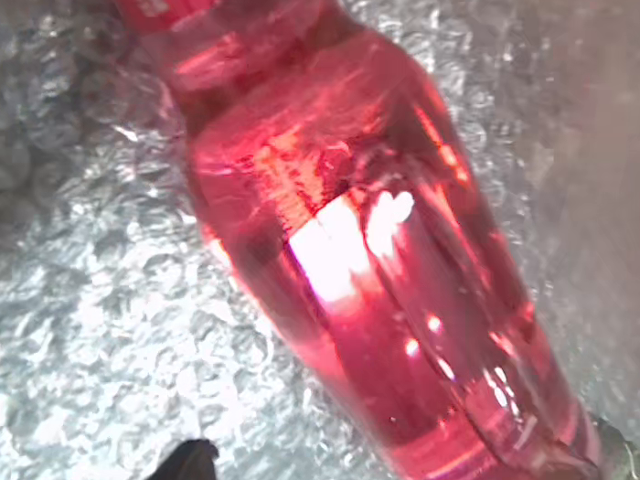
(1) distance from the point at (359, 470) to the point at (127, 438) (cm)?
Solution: 7.1cm
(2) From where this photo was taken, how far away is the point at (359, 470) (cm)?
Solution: 19.8cm
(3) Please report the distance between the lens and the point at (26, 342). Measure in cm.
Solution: 14.2cm
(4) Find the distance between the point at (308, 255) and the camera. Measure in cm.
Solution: 11.1cm
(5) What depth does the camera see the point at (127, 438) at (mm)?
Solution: 159mm
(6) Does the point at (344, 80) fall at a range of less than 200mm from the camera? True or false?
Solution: True
